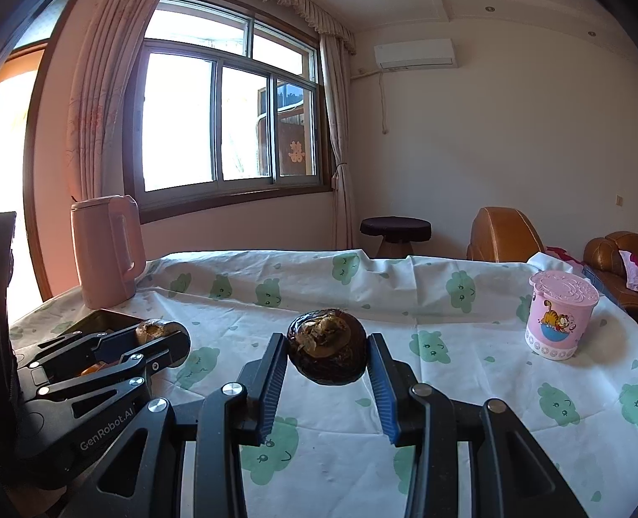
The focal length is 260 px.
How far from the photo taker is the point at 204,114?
4.268ft

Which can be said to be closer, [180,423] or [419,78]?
[180,423]

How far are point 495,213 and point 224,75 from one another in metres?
1.874

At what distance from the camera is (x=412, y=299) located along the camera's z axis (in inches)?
12.90

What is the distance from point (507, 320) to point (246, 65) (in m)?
2.004

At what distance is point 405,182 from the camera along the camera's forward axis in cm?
227.9

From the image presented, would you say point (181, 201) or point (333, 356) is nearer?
point (333, 356)

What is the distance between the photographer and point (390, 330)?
30.4cm

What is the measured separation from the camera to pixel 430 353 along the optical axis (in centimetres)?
25.0

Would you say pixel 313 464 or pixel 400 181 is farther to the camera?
pixel 400 181

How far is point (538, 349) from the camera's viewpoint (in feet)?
0.691

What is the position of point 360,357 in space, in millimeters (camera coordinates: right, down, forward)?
(18, 42, 103)

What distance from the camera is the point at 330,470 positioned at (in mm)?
133

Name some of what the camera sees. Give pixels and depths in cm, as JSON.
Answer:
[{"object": "dark round fruit", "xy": [328, 348], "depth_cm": 10.2}]

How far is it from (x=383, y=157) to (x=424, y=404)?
2.554 meters

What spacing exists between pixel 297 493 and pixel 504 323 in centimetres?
32.3

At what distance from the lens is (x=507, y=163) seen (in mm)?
1707

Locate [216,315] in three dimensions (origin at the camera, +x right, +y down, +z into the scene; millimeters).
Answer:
(-154, 83, 356)
